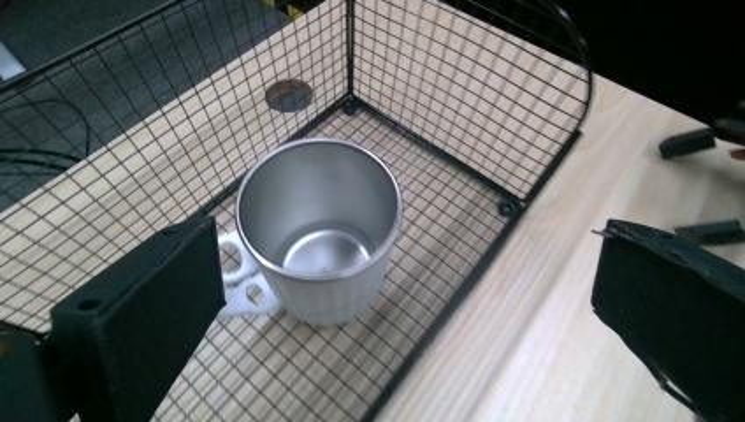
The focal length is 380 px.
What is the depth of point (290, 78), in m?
0.41
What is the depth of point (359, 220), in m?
0.29
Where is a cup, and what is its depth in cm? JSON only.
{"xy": [318, 204], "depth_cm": 28.4}
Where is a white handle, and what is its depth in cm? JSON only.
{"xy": [246, 276], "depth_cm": 29.1}
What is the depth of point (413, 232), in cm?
31.8
